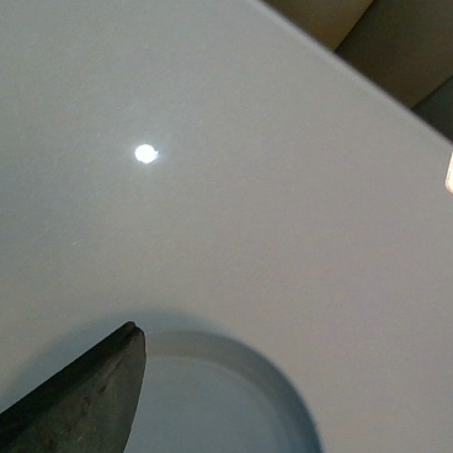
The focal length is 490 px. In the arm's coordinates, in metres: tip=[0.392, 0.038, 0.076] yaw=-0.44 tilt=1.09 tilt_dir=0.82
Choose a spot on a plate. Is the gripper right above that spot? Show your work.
Plate: pixel (214, 443)
Where the gripper would land: (95, 439)
Gap right in the picture ≈ 0.072 m
Gap up in the picture ≈ 0.001 m
Picture right, in the arm's axes = (cos(yaw), sin(yaw)) = (cos(-0.44), sin(-0.44)) = (0.905, -0.426)
Picture up, in the arm's axes = (-sin(yaw), cos(yaw)) = (0.426, 0.905)
Move = gap right × picture right + gap up × picture up = 0.072 × (0.905, -0.426) + 0.001 × (0.426, 0.905) = (0.066, -0.030) m
New position = tip + move = (0.392, 0.038) + (0.066, -0.030) = (0.458, 0.008) m
Length of the move = √(0.066² + (-0.030)²) = 0.072 m
Lined up (within 0.02 m)? 0.072 ≥ 0.02, so no
